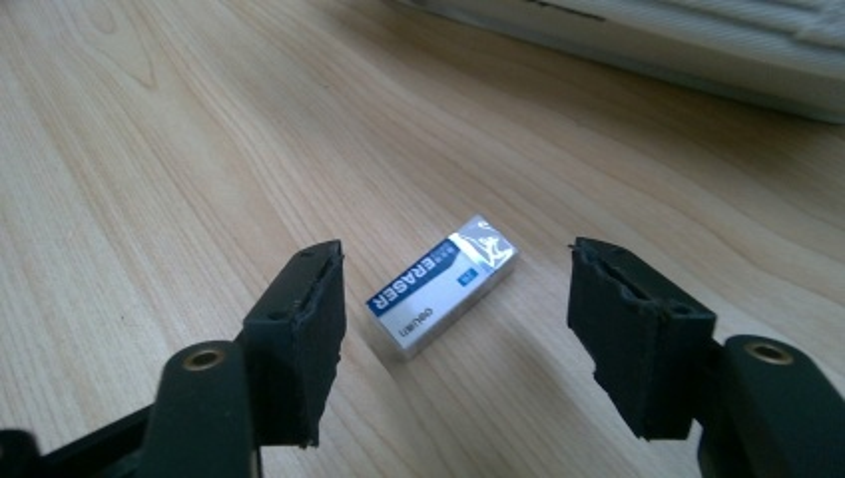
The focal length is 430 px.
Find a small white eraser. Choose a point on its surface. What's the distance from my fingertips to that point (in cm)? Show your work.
Where the fingertips would meet: pixel (456, 264), depth ~ 11.2 cm
Small white eraser: pixel (439, 285), depth ~ 11.6 cm
Forward = object depth - fingertip depth = 11.6 - 11.2 = 0.4 cm
Right of the fingertips ~ -0.4 cm
Down from the fingertips ~ 0.6 cm
Distance = sqrt(forward**2 + right**2 + down**2) = sqrt(0.4**2 + (-0.4)**2 + 0.6**2) = 0.8 cm
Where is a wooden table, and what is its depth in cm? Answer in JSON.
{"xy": [150, 150], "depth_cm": 16.1}
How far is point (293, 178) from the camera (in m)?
0.15
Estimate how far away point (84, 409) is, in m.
0.12
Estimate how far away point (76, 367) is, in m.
0.12
